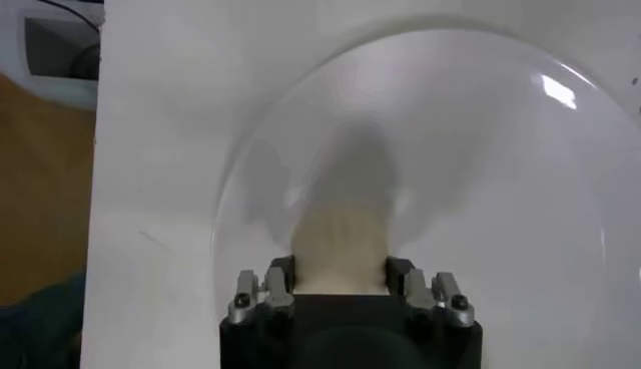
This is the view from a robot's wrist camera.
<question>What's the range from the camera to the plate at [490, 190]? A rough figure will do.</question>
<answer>9in</answer>
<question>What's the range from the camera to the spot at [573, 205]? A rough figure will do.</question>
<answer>9in</answer>
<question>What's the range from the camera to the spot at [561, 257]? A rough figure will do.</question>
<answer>9in</answer>
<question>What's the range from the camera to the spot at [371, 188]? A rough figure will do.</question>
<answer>9in</answer>
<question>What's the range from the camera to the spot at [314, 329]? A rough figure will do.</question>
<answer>6in</answer>
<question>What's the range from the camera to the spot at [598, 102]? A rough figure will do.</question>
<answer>9in</answer>
